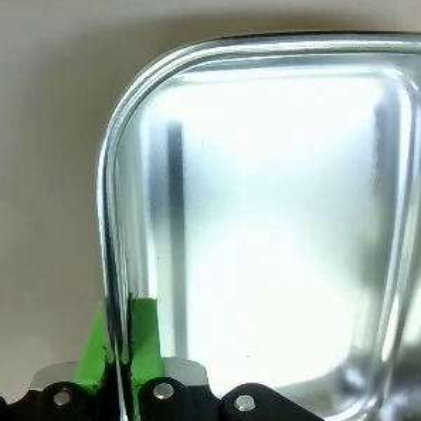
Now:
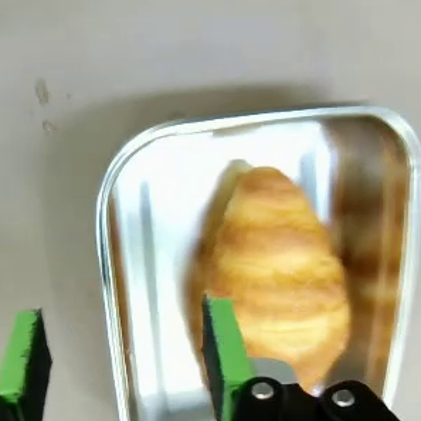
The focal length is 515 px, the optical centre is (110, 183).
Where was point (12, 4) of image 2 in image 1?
[84, 21]
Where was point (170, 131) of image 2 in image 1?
moved
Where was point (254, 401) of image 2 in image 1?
on the gripper
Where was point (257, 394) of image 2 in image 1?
on the gripper
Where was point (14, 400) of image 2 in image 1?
on the gripper
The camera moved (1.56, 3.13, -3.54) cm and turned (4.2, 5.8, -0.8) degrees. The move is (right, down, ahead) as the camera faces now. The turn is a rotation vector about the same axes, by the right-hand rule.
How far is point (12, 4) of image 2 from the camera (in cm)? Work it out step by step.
Match in image 1: (84, 21)
Lens distortion: too large to triangulate
Estimated depth ~ 19.5 cm
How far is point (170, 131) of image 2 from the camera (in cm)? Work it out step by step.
Match in image 1: it moved, so can't triangulate
Estimated depth ~ 18.3 cm
